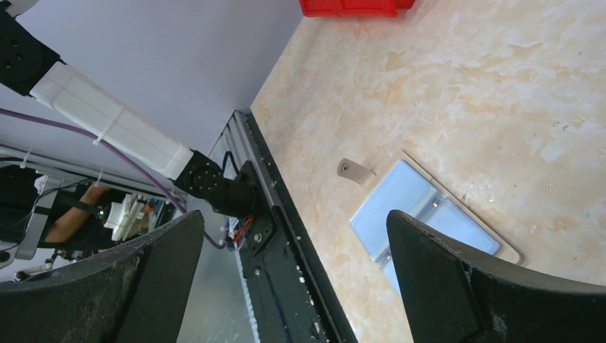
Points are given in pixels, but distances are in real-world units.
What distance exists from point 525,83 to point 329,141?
0.242 m

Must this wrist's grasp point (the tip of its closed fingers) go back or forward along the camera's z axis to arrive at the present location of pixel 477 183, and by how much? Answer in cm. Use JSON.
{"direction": "forward", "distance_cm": 12.0}

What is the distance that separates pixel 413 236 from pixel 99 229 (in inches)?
64.48

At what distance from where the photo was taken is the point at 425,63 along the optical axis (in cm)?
35.2

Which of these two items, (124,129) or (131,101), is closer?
(124,129)

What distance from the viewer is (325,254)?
1.273 feet

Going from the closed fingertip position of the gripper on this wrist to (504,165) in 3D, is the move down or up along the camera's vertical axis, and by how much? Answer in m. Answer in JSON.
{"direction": "up", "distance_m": 0.027}

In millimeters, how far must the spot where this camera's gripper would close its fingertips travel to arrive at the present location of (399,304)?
201

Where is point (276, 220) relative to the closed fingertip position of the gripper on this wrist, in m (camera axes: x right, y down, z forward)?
(-0.039, 0.054, 0.341)

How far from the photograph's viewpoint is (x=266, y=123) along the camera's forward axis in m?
0.626

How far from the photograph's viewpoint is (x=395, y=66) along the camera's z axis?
1.274 feet

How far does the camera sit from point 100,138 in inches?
15.81

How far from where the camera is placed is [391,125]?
36.6 cm

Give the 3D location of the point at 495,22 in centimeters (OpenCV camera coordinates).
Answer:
(18.8, -14.8, 29.9)

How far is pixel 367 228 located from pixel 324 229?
81 mm

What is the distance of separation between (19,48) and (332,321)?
0.455 metres

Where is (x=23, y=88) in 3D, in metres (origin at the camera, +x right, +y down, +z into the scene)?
(-0.313, -0.095, 0.342)

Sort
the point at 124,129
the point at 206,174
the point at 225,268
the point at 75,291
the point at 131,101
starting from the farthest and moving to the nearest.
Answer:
the point at 131,101 → the point at 225,268 → the point at 206,174 → the point at 124,129 → the point at 75,291

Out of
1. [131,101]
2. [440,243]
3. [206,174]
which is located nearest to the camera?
[440,243]

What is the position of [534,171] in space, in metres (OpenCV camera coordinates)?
(0.180, -0.002, 0.237)

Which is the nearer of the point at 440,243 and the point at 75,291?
the point at 75,291

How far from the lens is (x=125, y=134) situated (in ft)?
1.354

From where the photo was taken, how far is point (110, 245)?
4.713 feet

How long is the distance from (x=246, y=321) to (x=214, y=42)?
0.557 metres

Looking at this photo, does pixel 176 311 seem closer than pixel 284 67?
Yes

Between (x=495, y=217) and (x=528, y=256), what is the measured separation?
3.6 cm

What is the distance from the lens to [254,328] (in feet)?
1.467
